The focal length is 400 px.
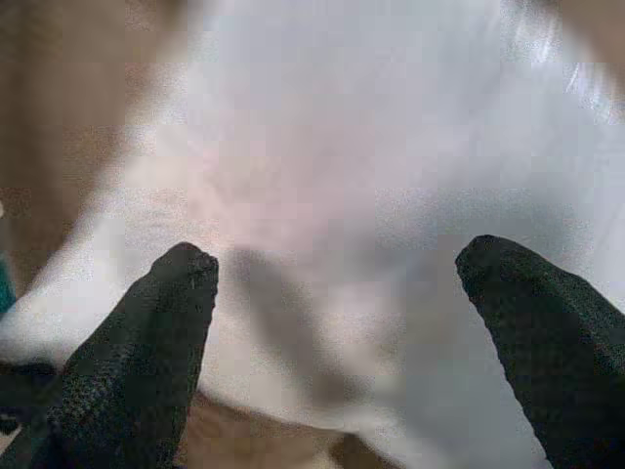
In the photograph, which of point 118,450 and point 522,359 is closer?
point 118,450

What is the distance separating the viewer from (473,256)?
99mm

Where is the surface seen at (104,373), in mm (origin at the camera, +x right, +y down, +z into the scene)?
(-32, 21, 60)

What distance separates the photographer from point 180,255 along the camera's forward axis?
93mm

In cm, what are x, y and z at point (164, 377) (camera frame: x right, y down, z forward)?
(-2.8, 2.6, 7.3)

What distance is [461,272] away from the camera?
107 mm

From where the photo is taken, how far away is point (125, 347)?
6.3 cm

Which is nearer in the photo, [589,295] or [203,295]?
[589,295]

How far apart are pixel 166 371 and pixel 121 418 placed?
0.49 inches

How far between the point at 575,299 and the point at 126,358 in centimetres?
7.6

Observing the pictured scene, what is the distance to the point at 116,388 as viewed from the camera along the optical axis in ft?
0.199

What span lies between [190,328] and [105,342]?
0.072 feet

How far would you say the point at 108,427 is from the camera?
0.196 ft

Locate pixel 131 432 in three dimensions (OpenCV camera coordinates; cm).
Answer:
(-2.9, 3.1, 6.3)

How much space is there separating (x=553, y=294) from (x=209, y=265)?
7.4 cm

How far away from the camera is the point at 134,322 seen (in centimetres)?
6.7

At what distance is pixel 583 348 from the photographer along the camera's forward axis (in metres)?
0.065

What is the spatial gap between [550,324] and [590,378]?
10 millimetres

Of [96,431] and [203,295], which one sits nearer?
[96,431]

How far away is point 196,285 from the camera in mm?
86
